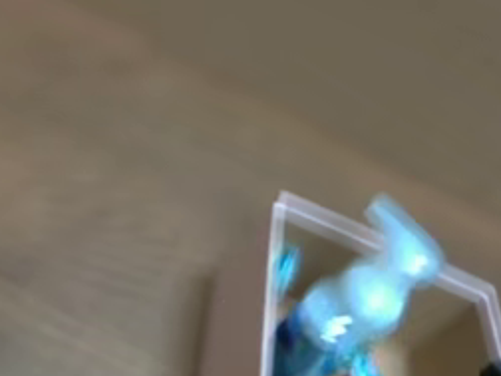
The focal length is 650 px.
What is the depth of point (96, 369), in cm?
43.4
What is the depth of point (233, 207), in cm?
59.8
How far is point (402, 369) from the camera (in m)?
0.54
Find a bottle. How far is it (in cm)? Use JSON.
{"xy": [348, 313], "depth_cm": 39.9}
